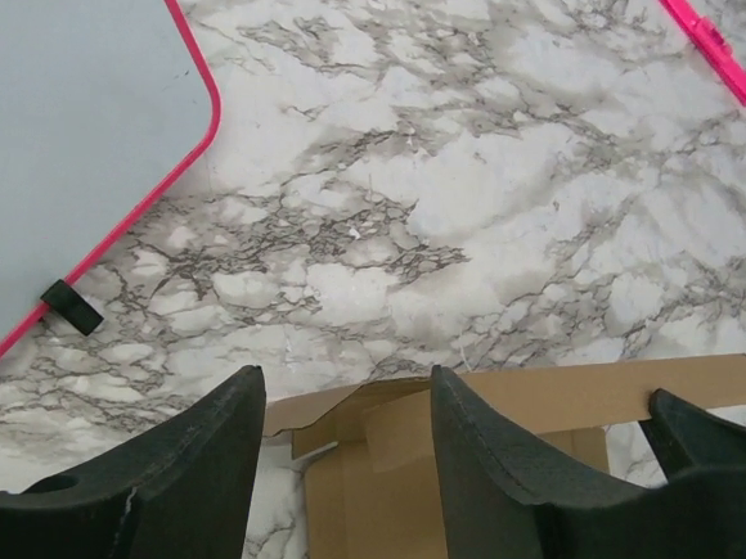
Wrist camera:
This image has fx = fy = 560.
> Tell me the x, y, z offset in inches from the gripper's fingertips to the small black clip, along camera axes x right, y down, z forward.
(-5.5, -0.9, 4.5)
